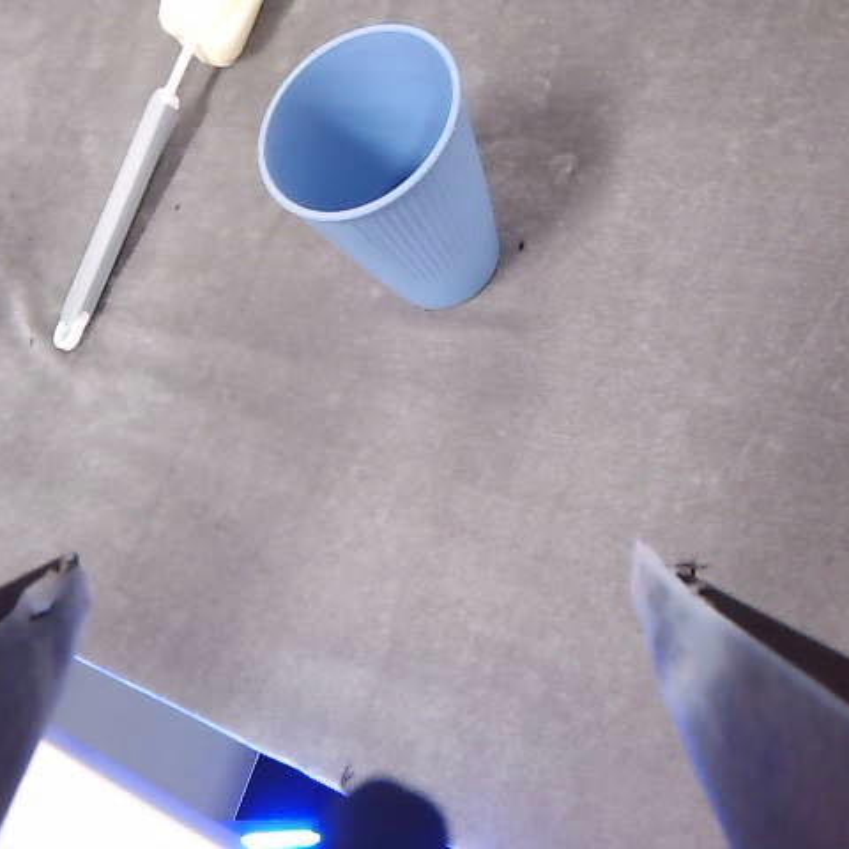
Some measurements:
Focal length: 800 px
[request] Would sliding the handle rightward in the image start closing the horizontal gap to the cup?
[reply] yes
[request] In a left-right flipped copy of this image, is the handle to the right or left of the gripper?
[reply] right
